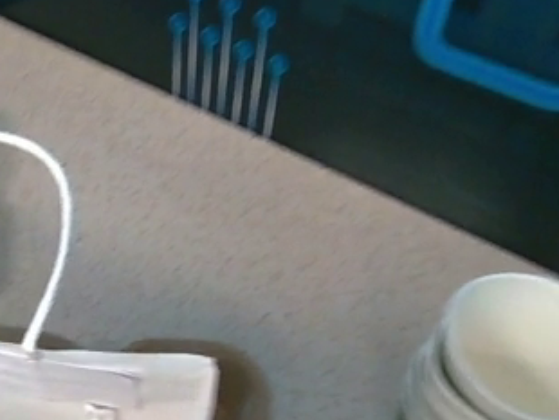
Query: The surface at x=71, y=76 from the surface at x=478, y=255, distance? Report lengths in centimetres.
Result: 45.0 centimetres
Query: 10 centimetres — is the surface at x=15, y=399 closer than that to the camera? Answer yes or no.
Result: no
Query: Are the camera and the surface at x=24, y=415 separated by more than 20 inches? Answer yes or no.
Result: no
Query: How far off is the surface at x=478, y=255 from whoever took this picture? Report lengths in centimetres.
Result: 64.4 centimetres
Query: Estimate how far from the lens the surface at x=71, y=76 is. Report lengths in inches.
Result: 29.8 inches
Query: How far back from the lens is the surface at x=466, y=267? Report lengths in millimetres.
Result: 633 millimetres
